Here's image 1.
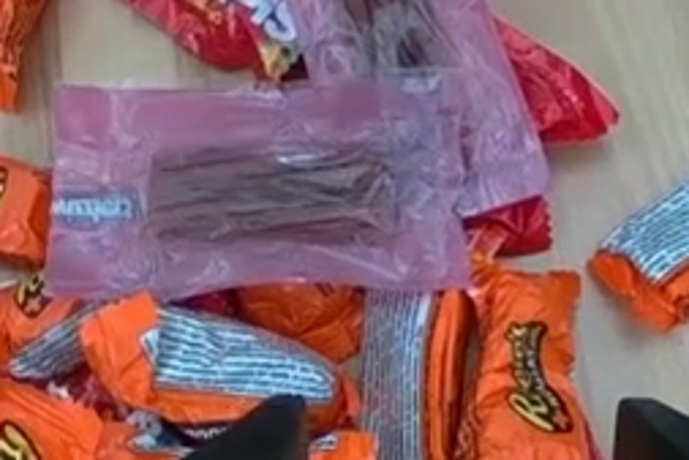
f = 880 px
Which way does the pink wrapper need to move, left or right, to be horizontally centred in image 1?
Right
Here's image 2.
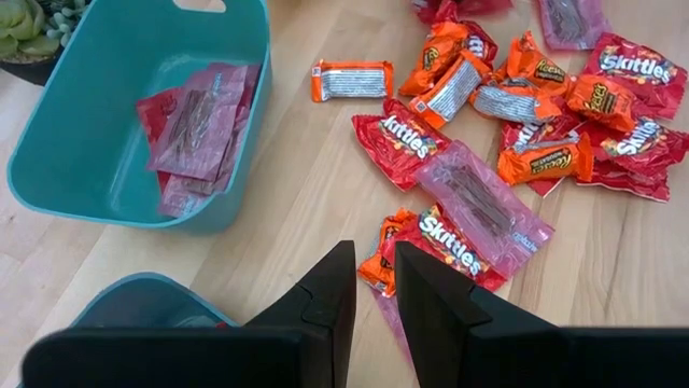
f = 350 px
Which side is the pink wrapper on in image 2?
Right
